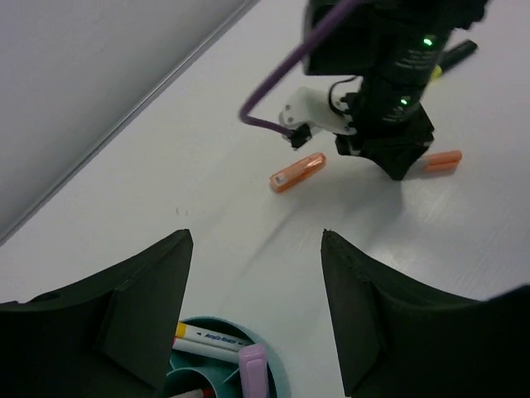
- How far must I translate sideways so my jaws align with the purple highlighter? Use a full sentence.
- Compared with the fingertips, the purple highlighter sits off to the side by 0.6 cm left.
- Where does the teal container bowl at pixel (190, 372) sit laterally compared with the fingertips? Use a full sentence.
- The lateral move that lines the hand up with the teal container bowl is 6.1 cm left.
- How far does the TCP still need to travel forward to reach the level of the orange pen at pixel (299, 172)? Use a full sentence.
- The approach depth from the fingertips to the orange pen at pixel (299, 172) is about 23.7 cm.
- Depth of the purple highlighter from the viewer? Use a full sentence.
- From the lens, the purple highlighter is about 26.5 cm away.
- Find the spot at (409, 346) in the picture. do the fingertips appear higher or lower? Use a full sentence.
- In the picture, the fingertips appear higher than the spot at (409, 346).
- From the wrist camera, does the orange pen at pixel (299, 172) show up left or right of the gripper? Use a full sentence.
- Compared with the jaws, the orange pen at pixel (299, 172) is off to the right.
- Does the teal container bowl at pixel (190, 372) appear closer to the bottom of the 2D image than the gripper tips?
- Yes.
